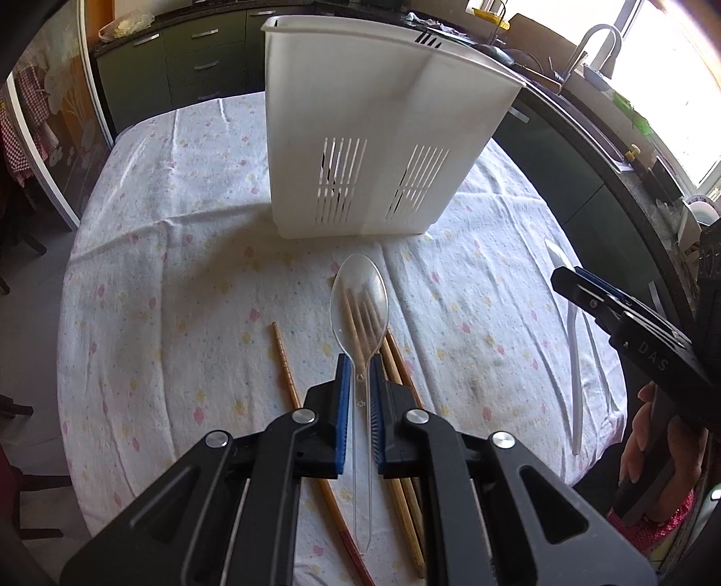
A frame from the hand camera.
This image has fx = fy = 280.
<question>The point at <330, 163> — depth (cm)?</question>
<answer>14.9 centimeters</answer>
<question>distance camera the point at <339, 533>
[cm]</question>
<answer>12.8 centimeters</answer>
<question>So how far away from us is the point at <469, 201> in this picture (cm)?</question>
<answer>27.2 centimeters</answer>
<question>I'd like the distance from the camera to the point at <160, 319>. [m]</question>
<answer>0.164 meters</answer>
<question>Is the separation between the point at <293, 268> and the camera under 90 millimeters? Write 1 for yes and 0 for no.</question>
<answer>0</answer>
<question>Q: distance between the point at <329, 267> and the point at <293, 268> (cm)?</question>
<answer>2.7 centimeters</answer>
